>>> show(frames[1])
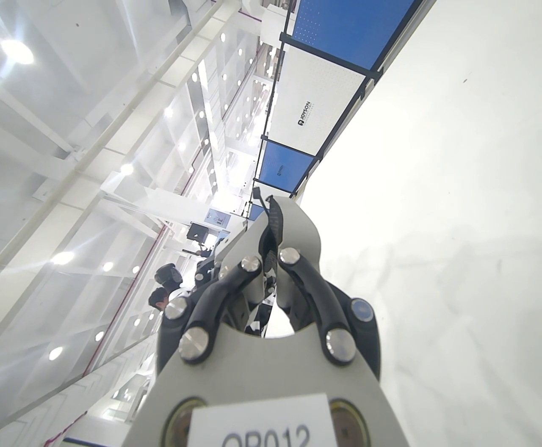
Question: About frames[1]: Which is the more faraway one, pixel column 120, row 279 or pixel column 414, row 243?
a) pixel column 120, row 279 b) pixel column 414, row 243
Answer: a

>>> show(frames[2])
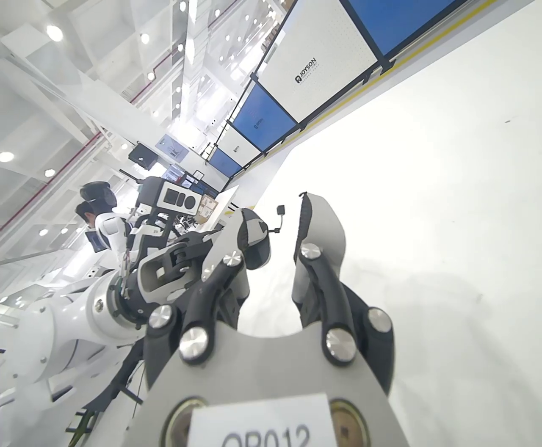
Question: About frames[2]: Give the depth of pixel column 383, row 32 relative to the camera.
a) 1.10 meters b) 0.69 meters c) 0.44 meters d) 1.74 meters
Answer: d

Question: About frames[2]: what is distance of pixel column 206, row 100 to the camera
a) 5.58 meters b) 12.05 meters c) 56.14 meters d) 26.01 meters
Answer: a

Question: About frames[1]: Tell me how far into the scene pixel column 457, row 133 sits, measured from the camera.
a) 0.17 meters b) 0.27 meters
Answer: a

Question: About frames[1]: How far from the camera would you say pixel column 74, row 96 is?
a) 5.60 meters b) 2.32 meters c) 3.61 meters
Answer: c

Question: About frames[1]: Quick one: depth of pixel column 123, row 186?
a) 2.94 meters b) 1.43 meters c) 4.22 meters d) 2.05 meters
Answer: c

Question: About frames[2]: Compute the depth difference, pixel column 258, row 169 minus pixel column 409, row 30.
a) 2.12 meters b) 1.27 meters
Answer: a

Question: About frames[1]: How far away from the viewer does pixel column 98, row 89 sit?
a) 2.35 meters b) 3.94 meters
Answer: b

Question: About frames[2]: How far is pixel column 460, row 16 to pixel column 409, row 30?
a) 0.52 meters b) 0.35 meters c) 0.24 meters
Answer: b

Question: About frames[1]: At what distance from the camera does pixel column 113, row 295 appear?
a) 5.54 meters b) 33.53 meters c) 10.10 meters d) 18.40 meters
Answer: a

